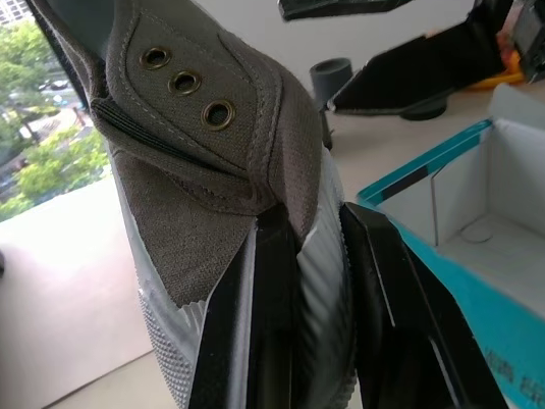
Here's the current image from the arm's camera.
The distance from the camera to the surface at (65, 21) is 4.4 inches.
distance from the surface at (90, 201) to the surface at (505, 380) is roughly 22.5 inches
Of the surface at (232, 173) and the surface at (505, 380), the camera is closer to the surface at (232, 173).
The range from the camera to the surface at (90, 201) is 24.0 inches.
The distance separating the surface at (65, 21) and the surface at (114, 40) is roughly 0.8 inches.
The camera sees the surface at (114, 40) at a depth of 4.0 inches.
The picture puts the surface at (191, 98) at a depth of 3.8 inches.
